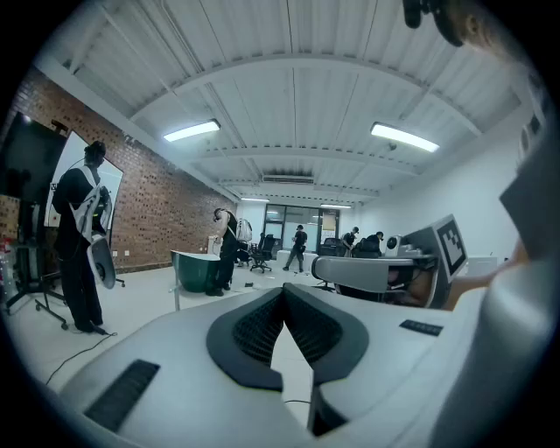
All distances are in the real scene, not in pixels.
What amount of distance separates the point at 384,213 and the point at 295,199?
337.1cm

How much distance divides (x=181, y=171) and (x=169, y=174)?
393mm

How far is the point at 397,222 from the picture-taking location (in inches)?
112.83

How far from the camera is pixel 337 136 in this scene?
77.35 inches

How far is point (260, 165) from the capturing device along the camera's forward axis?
3413mm

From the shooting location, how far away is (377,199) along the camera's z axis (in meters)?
3.891

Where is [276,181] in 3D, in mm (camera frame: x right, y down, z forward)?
(-137, -1053, 3451)

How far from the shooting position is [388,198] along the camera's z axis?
10.951ft

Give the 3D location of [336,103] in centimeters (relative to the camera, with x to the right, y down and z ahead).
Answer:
(74.3, -158.1, 135.3)

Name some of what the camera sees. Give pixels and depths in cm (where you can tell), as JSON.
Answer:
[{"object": "handle", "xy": [178, 297]}, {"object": "dark green tub", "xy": [193, 266], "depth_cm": 165.3}]

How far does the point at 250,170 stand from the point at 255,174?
0.210 meters

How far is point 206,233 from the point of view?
4068mm

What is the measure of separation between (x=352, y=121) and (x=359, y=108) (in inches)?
9.87

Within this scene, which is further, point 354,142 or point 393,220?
point 393,220

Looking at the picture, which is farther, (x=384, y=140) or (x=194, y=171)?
(x=194, y=171)

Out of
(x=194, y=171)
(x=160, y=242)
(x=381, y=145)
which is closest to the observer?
(x=381, y=145)

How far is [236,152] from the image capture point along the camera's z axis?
2.600 metres

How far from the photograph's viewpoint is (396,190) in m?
2.952
